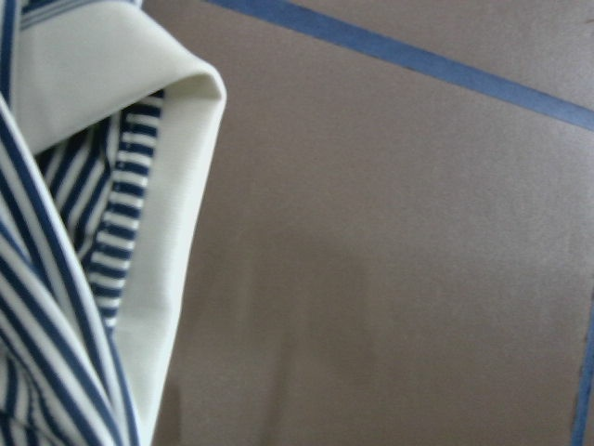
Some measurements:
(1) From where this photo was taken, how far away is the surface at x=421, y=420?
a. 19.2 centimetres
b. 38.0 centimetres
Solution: a
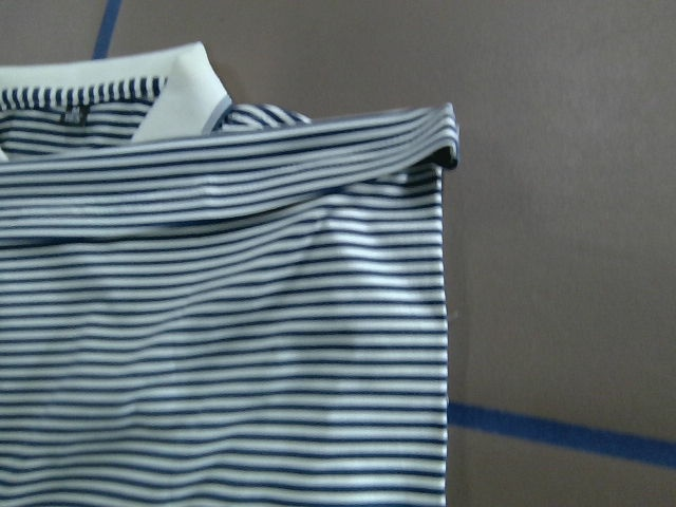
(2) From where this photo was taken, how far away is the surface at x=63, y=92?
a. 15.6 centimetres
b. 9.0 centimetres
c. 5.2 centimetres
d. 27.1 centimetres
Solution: d
